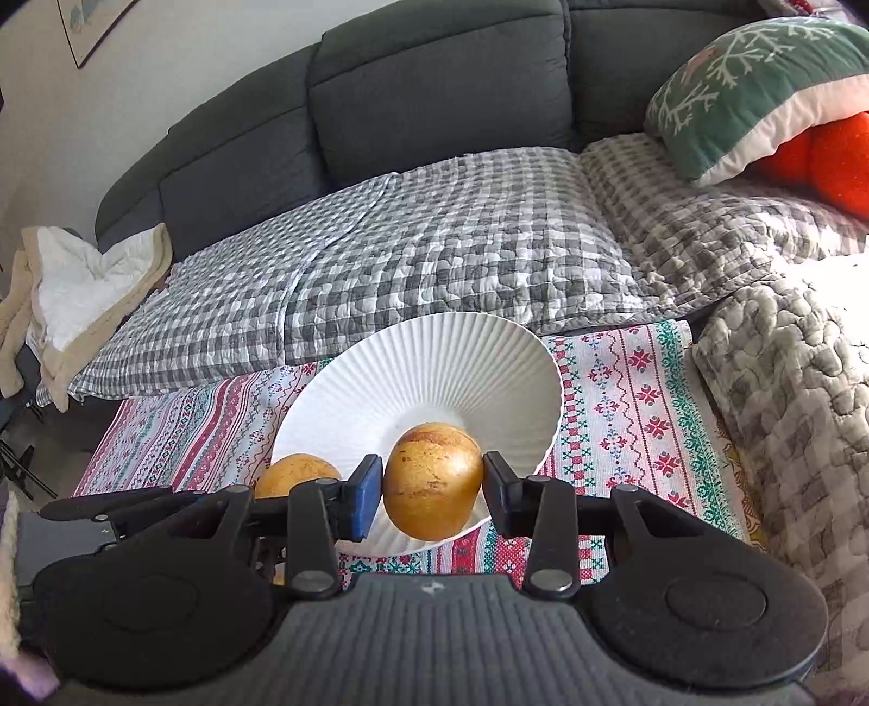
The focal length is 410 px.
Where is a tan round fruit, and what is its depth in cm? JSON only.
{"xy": [433, 476], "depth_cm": 12.5}
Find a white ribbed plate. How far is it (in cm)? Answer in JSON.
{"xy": [472, 371], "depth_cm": 30.4}
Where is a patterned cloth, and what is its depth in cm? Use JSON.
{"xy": [641, 422], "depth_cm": 23.9}
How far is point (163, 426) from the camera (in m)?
0.44
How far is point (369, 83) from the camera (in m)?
0.68
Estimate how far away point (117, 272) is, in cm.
99.9
